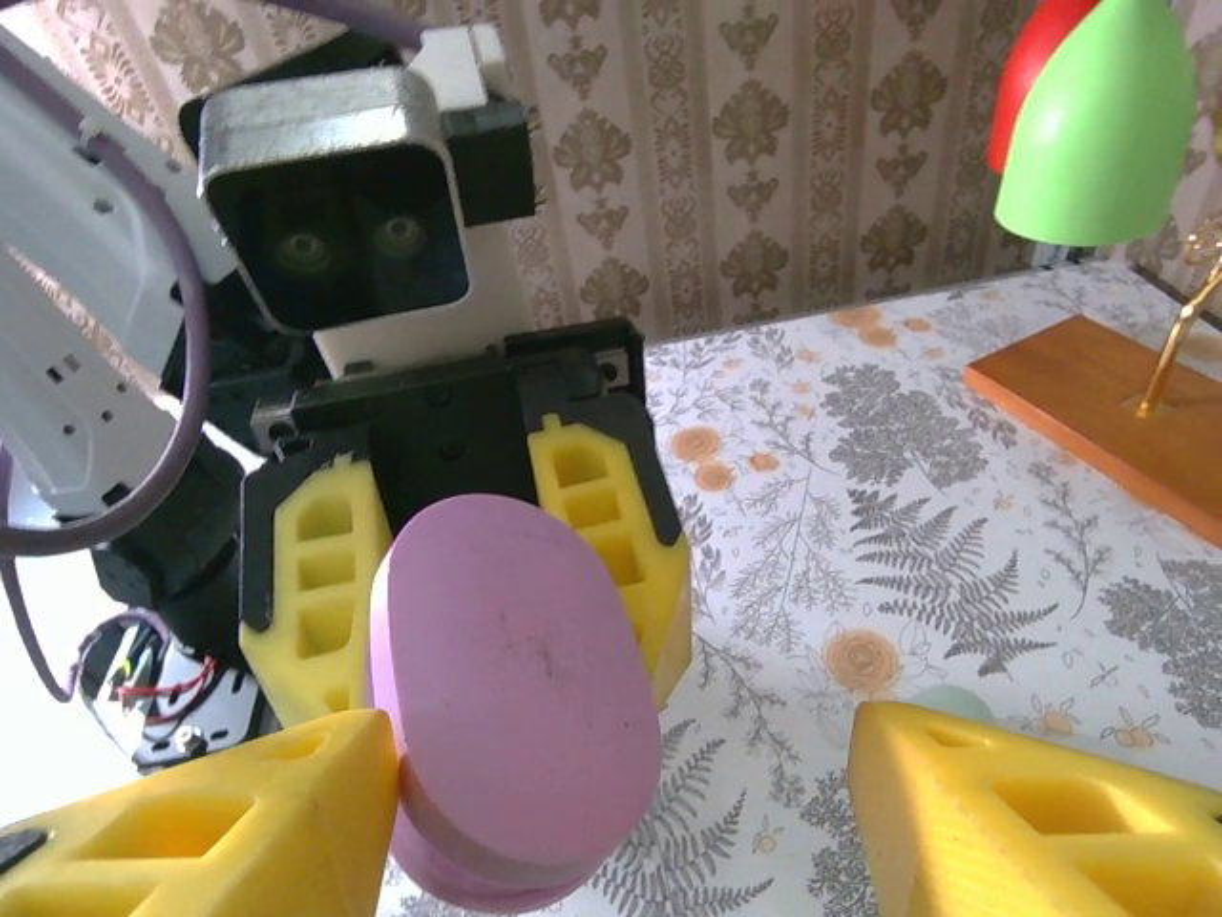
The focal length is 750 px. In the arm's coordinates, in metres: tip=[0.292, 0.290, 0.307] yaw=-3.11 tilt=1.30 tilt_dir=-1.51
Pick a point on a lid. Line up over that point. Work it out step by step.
Lid: pixel (518, 690)
Where the gripper would land: (637, 792)
Error right in the image: about -0.016 m
Error up in the image: about 0.011 m
Image right, in the arm's axes = (cos(yaw), sin(yaw)) = (cos(-3.11), sin(-3.11)) = (-1.000, -0.032)
Image up, in the arm's axes = (-sin(yaw), cos(yaw)) = (0.032, -1.000)
Move = error right * image right + error up * image up = -0.016 * (-1.000, -0.032) + 0.011 * (0.032, -1.000) = (0.016, -0.010) m
Target = tip + move = (0.292, 0.290) + (0.016, -0.010) = (0.308, 0.280) m
Distance to move = sqrt(0.016^2 + (-0.010)^2) = 0.019 m
Lined up to begin with (within 0.02 m)? 0.019 < 0.02, so yes
